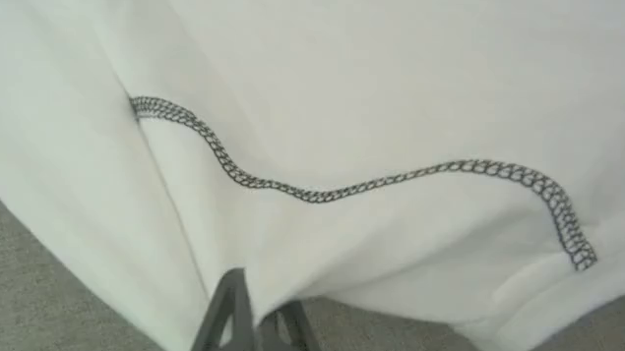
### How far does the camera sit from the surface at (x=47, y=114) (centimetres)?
18.9 cm.

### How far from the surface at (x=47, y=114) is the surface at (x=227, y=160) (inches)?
3.0 in.

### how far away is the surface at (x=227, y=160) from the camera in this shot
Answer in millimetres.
186 mm.

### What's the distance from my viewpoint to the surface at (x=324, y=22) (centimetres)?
28.0 cm.

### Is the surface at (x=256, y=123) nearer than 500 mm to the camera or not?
Yes.

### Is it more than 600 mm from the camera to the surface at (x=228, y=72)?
No.

